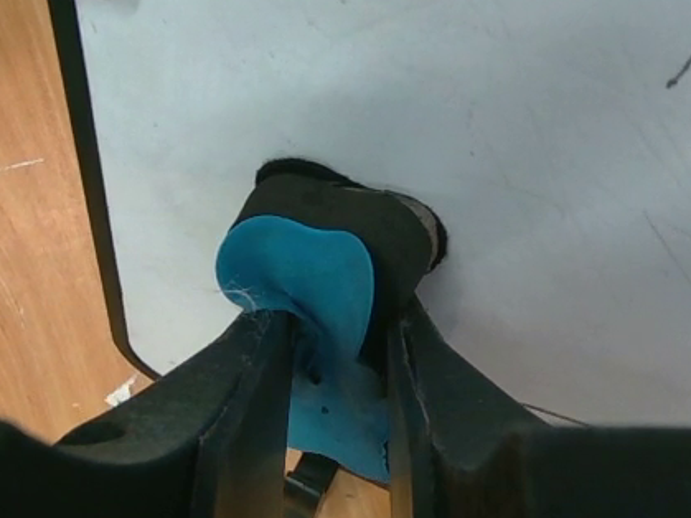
Need to know the nearer one: point column 381, row 159 or point column 56, row 292. Answer: Looks like point column 381, row 159.
In three-dimensional space, how far apart are the small blue eraser near column 299, row 277 and point column 253, row 113? Roughly is fine. Answer: Around 3cm.
which is nearer, point column 183, row 238 or the small blue eraser near column 299, row 277 Answer: The small blue eraser near column 299, row 277 is closer to the camera.
Can you measure point column 508, row 160 to point column 183, row 238? Roughly is fine. Answer: Roughly 8cm in a straight line.
Point column 56, row 292 to point column 381, row 159, how far? Roughly is fine. Answer: Around 18cm.
